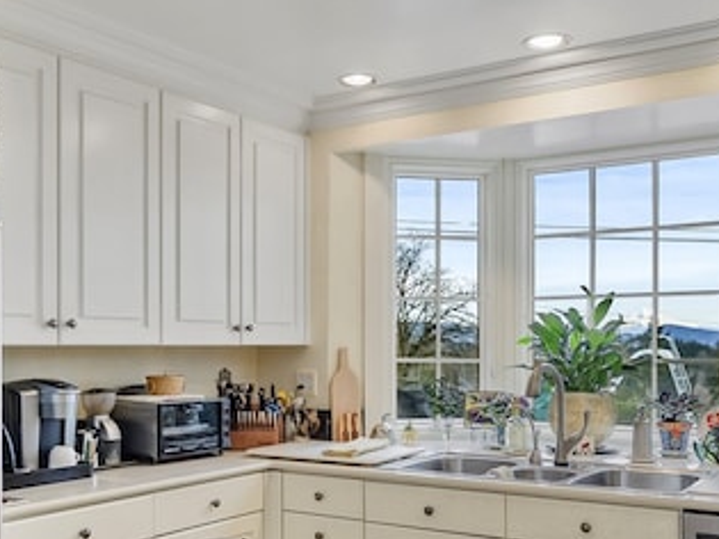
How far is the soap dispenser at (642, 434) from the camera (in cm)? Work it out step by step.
Edges: (643, 404), (642, 464)
Actual size: about 21.6 cm
Size in the image = sqrt((643 - 642)^2 + (464 - 404)^2) = 60 px
Focal length: about 920 px
Distance from the camera = focal length * actual size / size in the image = 920 * 21.6 / 60 = 331.2 cm
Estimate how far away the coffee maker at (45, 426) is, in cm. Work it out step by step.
Edges: (41, 378), (41, 483)
Actual size: about 32.9 cm
Size in the image = 483 - 378 = 105 px
Distance from the camera = focal length * actual size / size in the image = 920 * 32.9 / 105 = 288.3 cm
